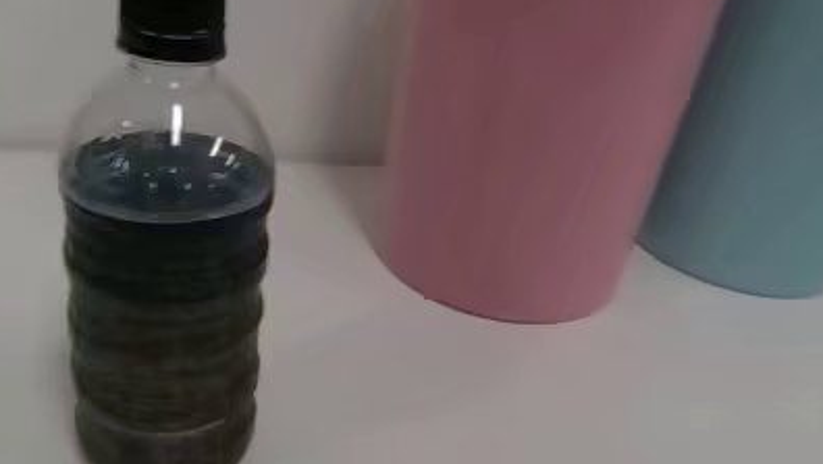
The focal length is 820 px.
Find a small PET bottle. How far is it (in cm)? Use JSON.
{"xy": [169, 240], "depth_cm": 24.4}
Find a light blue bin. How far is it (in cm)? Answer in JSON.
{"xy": [788, 92], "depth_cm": 43.3}
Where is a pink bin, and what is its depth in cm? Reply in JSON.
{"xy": [555, 71], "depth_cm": 36.2}
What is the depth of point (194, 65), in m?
0.24
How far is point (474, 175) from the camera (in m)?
0.40
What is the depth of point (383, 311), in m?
0.43
